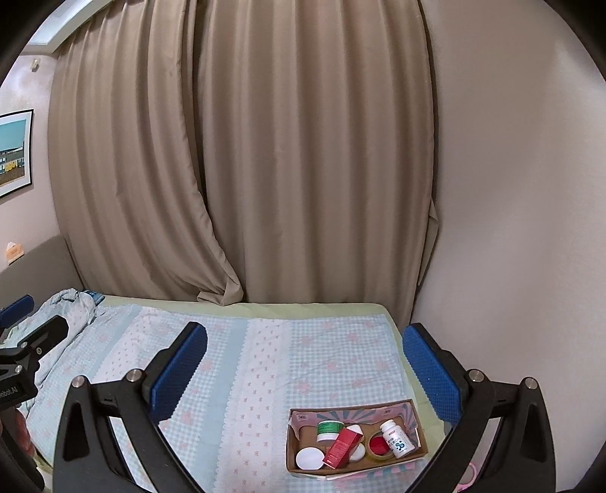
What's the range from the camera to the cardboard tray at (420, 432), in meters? About 0.367 m from the camera.
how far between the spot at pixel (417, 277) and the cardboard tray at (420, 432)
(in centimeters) It's about 66.4 cm.
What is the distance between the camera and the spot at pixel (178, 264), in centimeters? Maybe 94.4 cm.
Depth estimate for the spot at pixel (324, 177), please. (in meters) Estimated at 0.827 m.
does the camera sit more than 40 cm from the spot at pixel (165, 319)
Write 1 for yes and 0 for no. 1
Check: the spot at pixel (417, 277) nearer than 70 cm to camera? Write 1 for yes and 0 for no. 0
